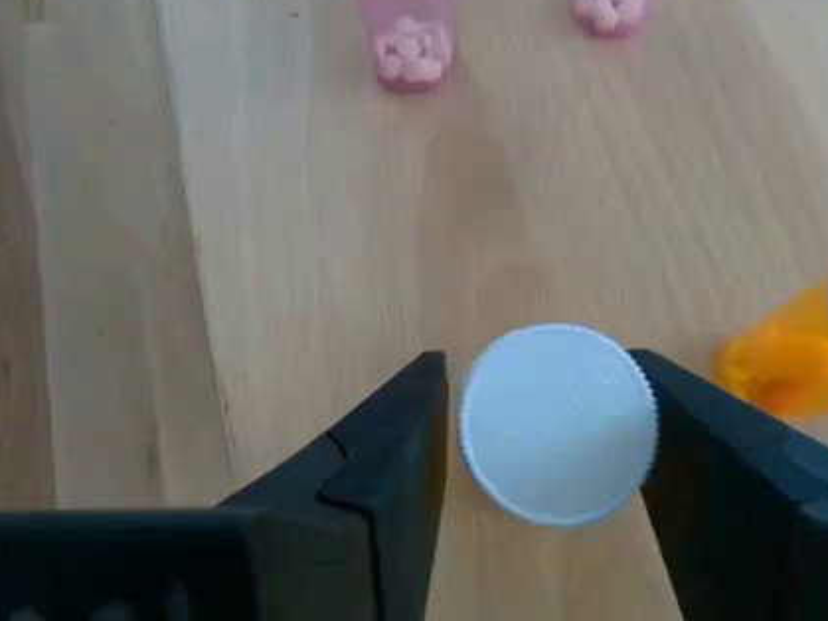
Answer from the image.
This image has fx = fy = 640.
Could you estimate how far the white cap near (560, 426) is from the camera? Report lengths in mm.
83 millimeters
